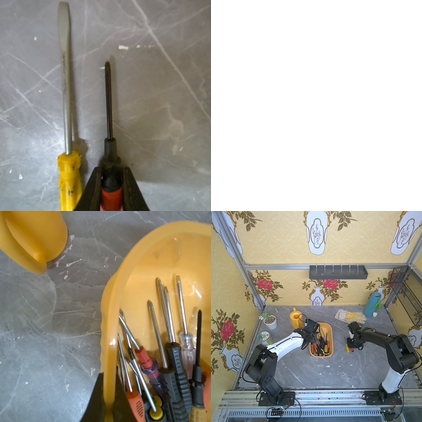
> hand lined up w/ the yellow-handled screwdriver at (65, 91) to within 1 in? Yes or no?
No
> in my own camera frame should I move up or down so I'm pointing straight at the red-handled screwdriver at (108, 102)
up
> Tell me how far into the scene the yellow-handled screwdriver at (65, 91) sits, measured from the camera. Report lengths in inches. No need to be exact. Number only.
3
